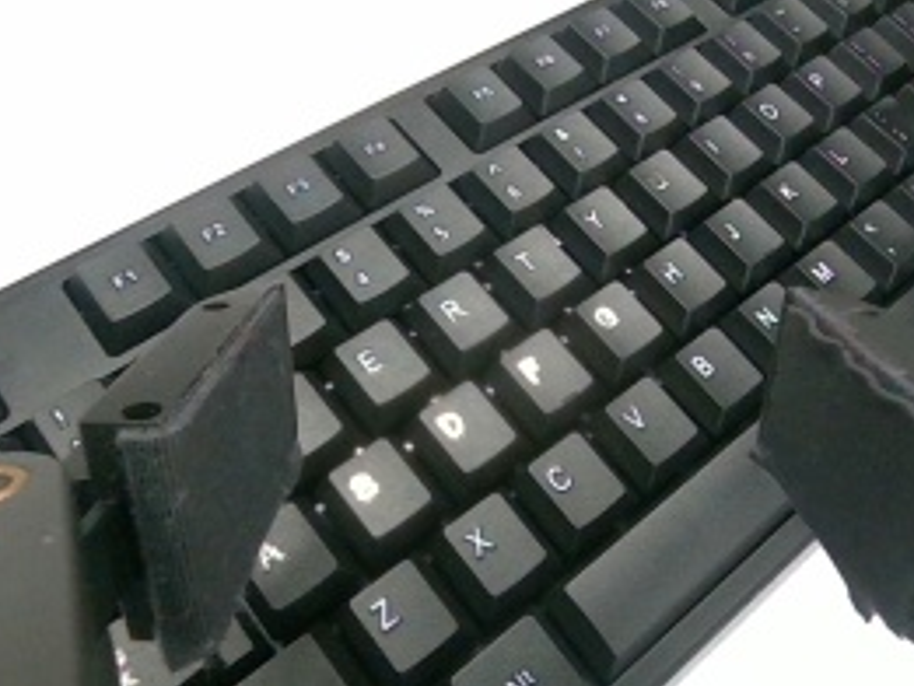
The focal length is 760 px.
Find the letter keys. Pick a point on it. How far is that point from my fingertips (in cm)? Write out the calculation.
Where the fingertips would meet: at (513, 376), depth ≈ 10.8 cm
Letter keys: at (537, 369), depth ≈ 14.0 cm
Ahead = object depth − fingertip depth = 14.0 − 10.8 = 3.2 cm
Right of the fingertips ≈ 0.6 cm
Down from the fingertips ≈ -0.3 cm
Total distance = √(ahead² + right² + down²) = √(3.2² + 0.6² + (-0.3)²) = 3.3 cm
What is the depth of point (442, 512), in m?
0.131
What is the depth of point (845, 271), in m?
0.160
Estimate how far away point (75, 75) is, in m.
0.184
